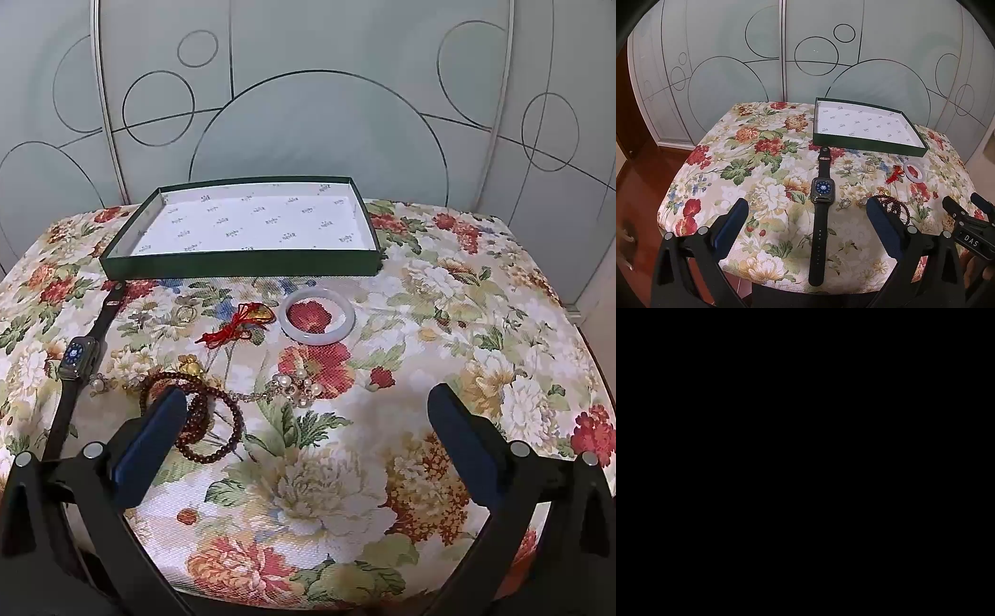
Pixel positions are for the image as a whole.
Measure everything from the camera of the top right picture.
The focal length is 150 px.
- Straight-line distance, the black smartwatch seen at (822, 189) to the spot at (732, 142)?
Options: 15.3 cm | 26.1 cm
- 26.1 cm
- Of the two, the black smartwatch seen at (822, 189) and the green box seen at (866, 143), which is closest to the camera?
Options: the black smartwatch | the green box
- the black smartwatch
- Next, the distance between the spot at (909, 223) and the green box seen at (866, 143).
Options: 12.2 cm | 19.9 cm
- 19.9 cm
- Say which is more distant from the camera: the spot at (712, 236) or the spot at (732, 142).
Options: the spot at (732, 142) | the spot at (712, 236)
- the spot at (732, 142)
